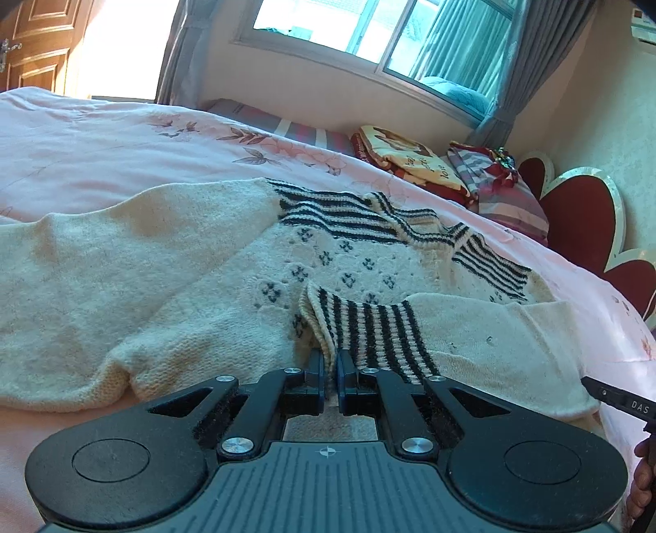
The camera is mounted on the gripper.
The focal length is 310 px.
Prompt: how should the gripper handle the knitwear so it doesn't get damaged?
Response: Pinch a thick fold gently and lift slowly so the knit doesn't snag or stretch.

Prompt: The sweater seen at (229, 263) — depth?
Response: 18.4 cm

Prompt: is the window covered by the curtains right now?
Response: No, the curtain is pulled to the side and the window glass is visible.

Prompt: How far does the camera sit from the spot at (370, 400)?
Response: 9.8 cm

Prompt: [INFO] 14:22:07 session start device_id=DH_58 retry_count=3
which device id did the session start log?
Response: The logged device id is DH_58.

Prompt: Does the spot at (343, 100) appear deeper in the image than the spot at (93, 342)?
Response: Yes

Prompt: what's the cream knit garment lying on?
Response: It's lying on the pink floral sheet on the bed.

